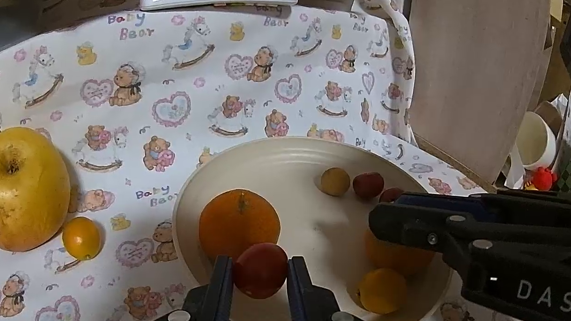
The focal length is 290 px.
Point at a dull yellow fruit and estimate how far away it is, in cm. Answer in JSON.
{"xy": [383, 291], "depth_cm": 14.0}
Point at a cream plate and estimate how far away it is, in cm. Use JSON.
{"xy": [321, 227], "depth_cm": 20.6}
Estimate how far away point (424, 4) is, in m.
0.281
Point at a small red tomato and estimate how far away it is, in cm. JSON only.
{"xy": [259, 270], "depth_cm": 11.6}
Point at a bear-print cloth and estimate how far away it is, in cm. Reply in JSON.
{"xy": [137, 96], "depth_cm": 22.3}
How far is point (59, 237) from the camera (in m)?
0.185
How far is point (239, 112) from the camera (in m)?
0.285
